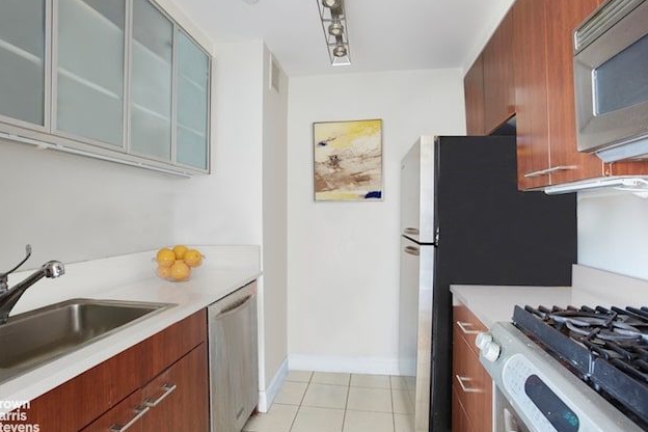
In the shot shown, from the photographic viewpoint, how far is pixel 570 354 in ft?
2.44

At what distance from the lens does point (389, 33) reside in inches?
83.8

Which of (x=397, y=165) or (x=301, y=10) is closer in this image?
(x=301, y=10)

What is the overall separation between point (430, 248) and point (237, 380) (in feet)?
4.18

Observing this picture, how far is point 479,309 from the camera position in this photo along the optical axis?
4.08 feet

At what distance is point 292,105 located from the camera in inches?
108

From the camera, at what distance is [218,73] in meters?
2.23

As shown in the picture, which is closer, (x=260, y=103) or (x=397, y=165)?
(x=260, y=103)

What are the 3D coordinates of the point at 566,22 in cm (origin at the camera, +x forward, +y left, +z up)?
(107, -82, 65)

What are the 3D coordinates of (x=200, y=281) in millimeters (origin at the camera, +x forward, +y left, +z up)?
(1836, 710, -380)

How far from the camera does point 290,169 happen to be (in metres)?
2.75

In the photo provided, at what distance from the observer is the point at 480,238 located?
5.35 feet

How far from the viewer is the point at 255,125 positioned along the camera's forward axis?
2184 millimetres

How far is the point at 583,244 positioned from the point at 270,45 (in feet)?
7.41

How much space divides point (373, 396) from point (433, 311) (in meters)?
1.04

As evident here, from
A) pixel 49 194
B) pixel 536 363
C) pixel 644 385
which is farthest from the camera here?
pixel 49 194

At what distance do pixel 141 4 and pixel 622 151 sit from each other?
203 centimetres

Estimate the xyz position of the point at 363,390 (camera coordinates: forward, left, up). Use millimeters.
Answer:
(2370, -299, -1307)

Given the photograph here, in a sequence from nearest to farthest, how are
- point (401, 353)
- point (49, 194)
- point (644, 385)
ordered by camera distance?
point (644, 385), point (49, 194), point (401, 353)

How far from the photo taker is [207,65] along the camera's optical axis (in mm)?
2168

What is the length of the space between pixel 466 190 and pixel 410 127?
1162 mm

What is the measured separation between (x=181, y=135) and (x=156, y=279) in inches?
34.6

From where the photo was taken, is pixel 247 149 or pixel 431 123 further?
pixel 431 123
